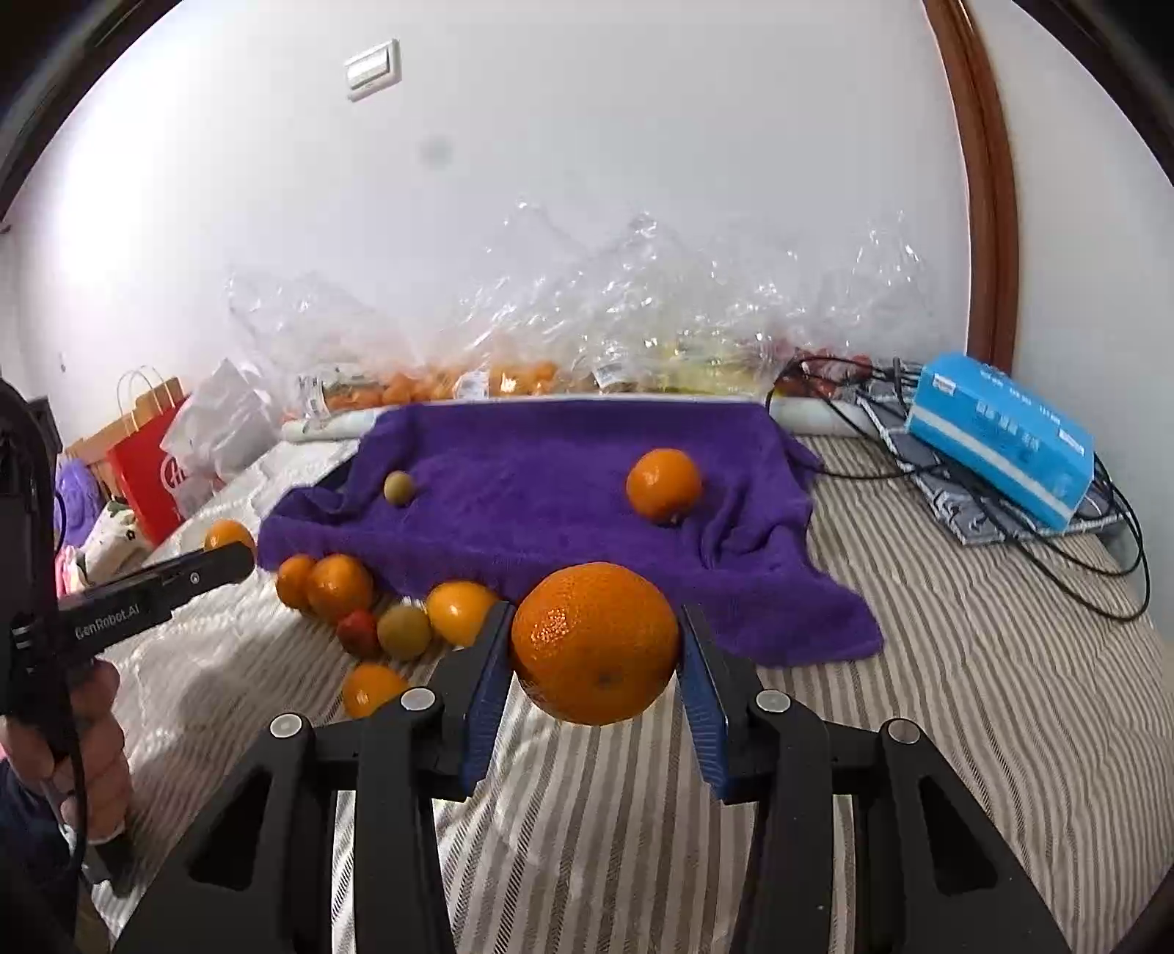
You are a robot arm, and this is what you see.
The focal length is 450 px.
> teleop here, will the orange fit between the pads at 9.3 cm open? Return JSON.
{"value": true}
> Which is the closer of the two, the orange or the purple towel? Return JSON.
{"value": "orange"}
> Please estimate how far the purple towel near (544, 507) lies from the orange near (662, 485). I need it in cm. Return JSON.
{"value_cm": 8.9}
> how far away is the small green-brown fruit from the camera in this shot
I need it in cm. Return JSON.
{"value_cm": 31.5}
